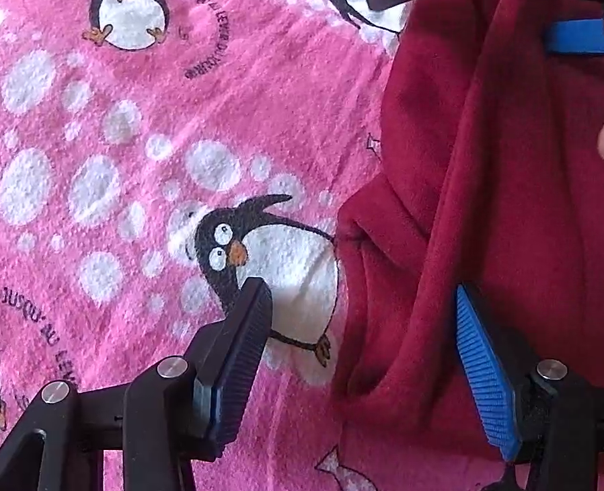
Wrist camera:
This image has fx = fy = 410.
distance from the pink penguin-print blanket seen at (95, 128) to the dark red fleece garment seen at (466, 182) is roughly 0.123m
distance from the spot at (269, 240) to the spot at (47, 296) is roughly 0.073m
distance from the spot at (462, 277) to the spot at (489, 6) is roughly 0.121m
